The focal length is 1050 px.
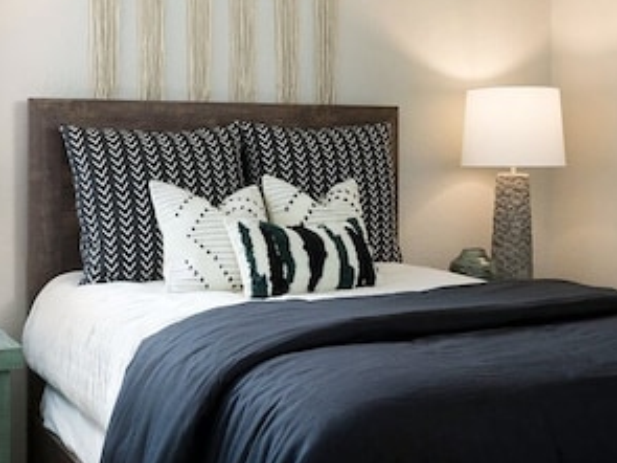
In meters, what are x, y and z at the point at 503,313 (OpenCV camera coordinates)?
(0.43, 0.18, 2.33)

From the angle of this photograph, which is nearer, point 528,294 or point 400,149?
point 528,294

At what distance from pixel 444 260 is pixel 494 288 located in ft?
4.77

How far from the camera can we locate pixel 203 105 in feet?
11.7

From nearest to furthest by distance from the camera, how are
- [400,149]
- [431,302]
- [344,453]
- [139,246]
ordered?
[344,453]
[431,302]
[139,246]
[400,149]

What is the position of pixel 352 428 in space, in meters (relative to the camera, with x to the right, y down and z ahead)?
(0.07, 0.31, 1.68)

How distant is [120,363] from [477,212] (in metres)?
2.21

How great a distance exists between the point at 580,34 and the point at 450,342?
8.19 ft

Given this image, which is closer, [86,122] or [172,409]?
[172,409]

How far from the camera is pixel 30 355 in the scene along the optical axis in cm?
320

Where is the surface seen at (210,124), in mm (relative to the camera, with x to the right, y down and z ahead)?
(-334, -363, 3587)

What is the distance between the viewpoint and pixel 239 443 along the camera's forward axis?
1.85 m

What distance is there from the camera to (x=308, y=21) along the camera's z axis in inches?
152

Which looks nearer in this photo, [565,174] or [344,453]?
[344,453]

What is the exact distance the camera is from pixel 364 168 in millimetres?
3660

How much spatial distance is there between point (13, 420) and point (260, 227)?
1.07m

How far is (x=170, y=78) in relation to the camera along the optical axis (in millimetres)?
3595

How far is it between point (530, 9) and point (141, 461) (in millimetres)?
2935

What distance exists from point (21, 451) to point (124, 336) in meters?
1.09

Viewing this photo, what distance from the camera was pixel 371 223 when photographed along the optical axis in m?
3.65

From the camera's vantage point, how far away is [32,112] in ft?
10.9

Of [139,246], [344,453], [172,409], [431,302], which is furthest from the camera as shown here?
[139,246]

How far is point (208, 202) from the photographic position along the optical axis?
10.5 ft
